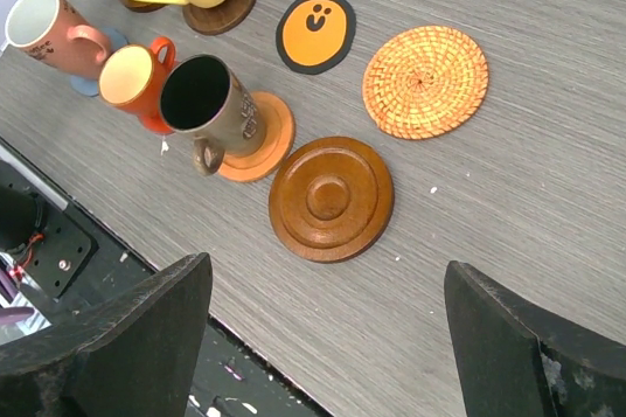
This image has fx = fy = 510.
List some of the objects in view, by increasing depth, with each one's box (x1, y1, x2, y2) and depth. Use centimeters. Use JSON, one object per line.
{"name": "brown wooden coaster", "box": [269, 137, 394, 263], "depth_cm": 42.6}
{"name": "woven orange coaster", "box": [362, 26, 488, 139], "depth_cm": 42.9}
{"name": "dark metallic mug", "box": [159, 55, 265, 175], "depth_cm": 43.1}
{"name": "round orange coaster", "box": [217, 91, 295, 182], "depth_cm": 46.7}
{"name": "orange mug", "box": [99, 36, 175, 134], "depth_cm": 47.2}
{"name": "blue coaster", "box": [70, 28, 127, 97], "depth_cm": 57.0}

